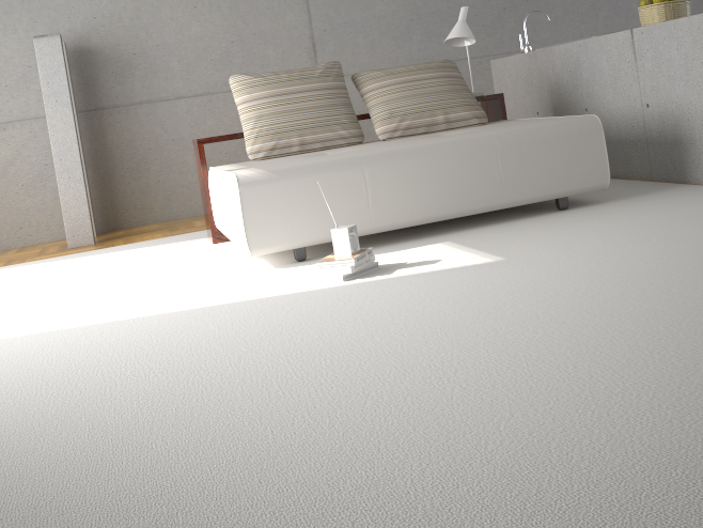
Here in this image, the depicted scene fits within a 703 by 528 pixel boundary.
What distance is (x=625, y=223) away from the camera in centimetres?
462

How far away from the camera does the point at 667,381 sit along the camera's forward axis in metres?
2.30

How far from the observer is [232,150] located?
8813 mm

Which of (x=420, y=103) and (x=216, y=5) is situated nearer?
(x=420, y=103)

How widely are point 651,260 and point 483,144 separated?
66.4 inches

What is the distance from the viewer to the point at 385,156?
507cm

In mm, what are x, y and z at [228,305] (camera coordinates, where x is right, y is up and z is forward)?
(-534, -173, 4225)

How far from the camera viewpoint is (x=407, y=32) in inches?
357

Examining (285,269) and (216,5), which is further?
(216,5)

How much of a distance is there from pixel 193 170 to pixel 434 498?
23.6 ft

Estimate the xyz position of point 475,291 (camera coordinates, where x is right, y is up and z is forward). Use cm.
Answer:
(48, -10, 366)

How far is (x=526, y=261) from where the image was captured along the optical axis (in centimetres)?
409

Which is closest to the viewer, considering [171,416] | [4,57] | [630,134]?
[171,416]

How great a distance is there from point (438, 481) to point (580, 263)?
6.82ft

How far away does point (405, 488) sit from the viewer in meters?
1.96

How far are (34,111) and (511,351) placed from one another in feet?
21.9

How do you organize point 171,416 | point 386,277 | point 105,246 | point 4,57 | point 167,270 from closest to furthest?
1. point 171,416
2. point 386,277
3. point 167,270
4. point 105,246
5. point 4,57

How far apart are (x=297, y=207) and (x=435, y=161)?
80 centimetres

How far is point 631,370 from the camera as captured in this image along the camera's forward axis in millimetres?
2423

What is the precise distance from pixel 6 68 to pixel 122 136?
3.66 feet

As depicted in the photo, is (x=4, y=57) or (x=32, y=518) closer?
(x=32, y=518)

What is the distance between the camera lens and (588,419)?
2.14 meters

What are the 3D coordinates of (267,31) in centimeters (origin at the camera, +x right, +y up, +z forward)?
(-79, 217, 875)
